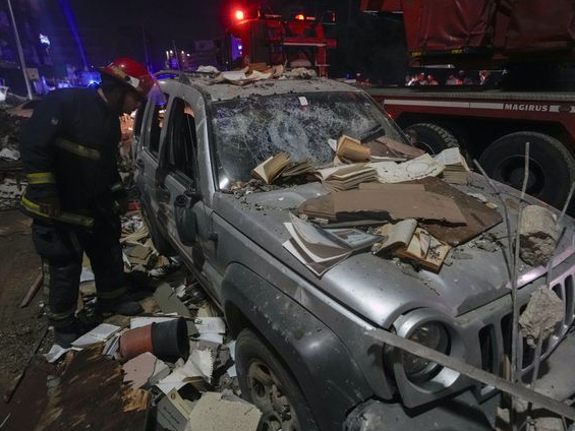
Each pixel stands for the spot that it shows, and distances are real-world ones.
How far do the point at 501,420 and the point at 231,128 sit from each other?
2306 mm

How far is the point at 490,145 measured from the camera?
4700 millimetres

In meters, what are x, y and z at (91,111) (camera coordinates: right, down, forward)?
(-1.54, -0.82, 3.02)

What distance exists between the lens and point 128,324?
3.37 metres

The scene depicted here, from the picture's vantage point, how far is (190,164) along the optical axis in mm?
3328

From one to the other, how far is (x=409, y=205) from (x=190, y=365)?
6.06ft

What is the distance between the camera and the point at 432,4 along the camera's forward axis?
511cm

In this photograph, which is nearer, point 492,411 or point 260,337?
point 492,411

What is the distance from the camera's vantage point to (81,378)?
2.42 meters

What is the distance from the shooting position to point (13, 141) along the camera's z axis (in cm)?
1064

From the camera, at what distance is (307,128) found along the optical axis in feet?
9.60

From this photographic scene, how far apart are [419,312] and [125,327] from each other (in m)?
2.80

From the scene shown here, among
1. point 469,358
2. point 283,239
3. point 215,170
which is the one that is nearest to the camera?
point 469,358

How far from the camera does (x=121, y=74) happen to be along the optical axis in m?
3.09

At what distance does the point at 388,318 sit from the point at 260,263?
2.53 ft

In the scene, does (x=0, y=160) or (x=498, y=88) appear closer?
(x=498, y=88)

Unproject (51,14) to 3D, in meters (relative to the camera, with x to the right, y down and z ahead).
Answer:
(-39.69, -33.84, 65.58)

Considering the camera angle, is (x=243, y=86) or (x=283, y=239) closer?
(x=283, y=239)

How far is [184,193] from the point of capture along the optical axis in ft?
8.69

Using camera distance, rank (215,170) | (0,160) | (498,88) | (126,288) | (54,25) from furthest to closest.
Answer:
(54,25) → (0,160) → (498,88) → (126,288) → (215,170)

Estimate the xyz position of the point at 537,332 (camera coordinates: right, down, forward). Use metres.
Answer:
(1.08, 0.51, 1.52)

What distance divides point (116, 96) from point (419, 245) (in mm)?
2744

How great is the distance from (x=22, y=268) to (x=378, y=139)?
4.45 m
